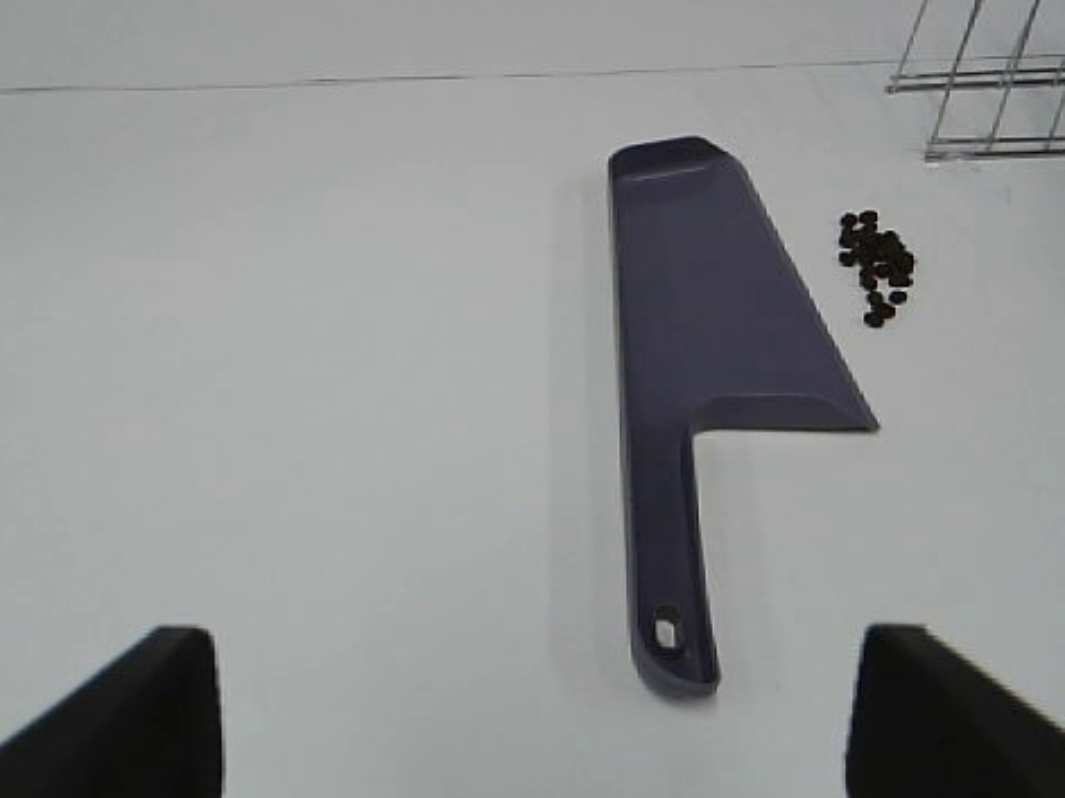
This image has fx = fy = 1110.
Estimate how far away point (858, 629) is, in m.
0.410
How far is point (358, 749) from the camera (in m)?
0.377
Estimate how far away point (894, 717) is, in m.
0.109
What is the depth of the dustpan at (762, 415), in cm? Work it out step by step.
True size ≈ 10.8 cm
Edges: (619, 422), (870, 410)
Apparent size = √((870 − 619)² + (422 − 410)²) = 251 px
Distance from the camera = focal length × true size / apparent size = 1110 × 10.8 / 251 = 47.8 cm
